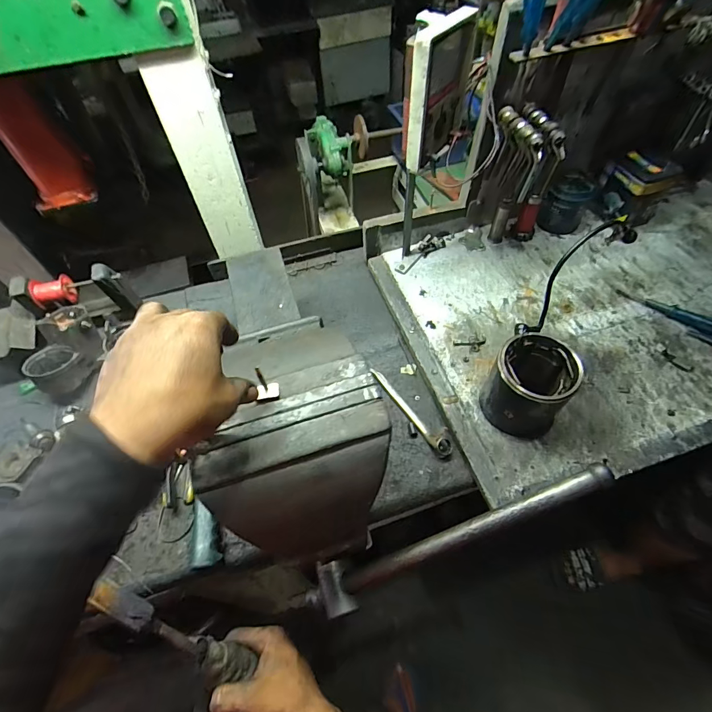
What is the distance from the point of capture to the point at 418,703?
1.106m

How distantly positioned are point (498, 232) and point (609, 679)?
1503mm

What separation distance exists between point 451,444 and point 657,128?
78.9 cm

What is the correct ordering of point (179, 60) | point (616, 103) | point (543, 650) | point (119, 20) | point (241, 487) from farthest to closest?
point (543, 650) > point (616, 103) > point (179, 60) > point (119, 20) > point (241, 487)

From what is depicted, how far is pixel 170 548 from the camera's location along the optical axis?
580 mm

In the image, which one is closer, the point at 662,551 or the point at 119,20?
the point at 119,20

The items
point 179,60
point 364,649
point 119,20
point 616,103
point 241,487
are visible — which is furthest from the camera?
point 364,649

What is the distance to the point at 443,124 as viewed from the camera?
0.618 m

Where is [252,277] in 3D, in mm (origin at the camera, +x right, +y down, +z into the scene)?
(-179, -136, 670)

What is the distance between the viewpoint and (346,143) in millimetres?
949

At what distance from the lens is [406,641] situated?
48.10 inches

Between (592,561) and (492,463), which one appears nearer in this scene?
(492,463)

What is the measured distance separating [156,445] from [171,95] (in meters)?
0.732

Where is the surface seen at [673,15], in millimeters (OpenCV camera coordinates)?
(485, -520, 591)

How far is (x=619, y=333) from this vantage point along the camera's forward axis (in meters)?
0.727

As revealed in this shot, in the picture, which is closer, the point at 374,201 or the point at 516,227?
the point at 516,227

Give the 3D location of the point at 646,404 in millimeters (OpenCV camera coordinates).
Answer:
(483, 80, 644)

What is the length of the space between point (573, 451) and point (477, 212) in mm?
556

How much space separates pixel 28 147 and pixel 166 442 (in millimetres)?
945

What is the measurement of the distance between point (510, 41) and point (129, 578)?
0.980 metres

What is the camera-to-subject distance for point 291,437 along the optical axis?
0.375 metres

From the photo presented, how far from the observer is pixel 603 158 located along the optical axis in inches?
32.33

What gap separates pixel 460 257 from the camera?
2.816ft
